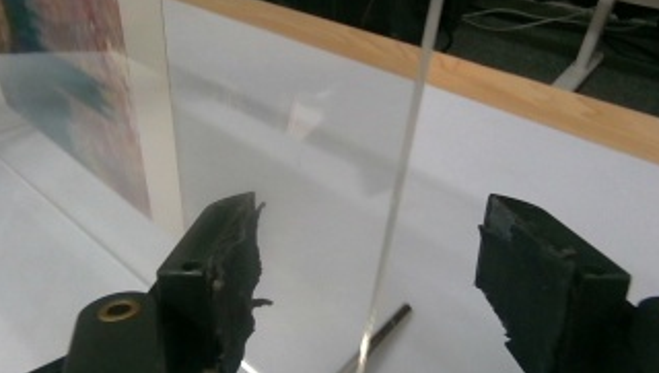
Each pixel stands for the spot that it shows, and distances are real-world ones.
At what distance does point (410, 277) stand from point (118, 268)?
0.521 ft

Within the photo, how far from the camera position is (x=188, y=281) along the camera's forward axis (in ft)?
0.230

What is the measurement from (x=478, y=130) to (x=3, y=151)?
34.4 cm

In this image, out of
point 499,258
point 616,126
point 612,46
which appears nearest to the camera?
point 499,258

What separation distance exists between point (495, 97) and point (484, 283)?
322 mm

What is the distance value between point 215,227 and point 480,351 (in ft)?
0.532

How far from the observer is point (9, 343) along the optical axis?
211 mm

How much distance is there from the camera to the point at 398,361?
19.9 cm

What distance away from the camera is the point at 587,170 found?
284mm

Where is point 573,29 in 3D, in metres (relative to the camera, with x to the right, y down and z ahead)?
(0.953, -0.609, 1.778)

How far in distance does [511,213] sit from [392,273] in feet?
0.492

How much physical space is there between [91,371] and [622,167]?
12.44 inches

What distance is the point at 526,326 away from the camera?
81 millimetres

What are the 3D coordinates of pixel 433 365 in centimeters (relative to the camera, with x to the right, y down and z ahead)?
(4.7, 8.0, 19.7)

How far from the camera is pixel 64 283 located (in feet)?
0.774

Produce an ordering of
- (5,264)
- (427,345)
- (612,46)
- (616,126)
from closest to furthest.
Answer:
1. (427,345)
2. (5,264)
3. (616,126)
4. (612,46)

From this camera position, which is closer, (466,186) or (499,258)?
(499,258)

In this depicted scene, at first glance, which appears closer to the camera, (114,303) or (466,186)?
(114,303)

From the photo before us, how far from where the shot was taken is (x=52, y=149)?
1.062ft

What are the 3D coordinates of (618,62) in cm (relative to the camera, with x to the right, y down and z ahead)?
(100.7, -42.8, 158.0)

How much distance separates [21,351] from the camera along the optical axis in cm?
20.7

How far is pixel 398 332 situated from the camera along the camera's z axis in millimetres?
209
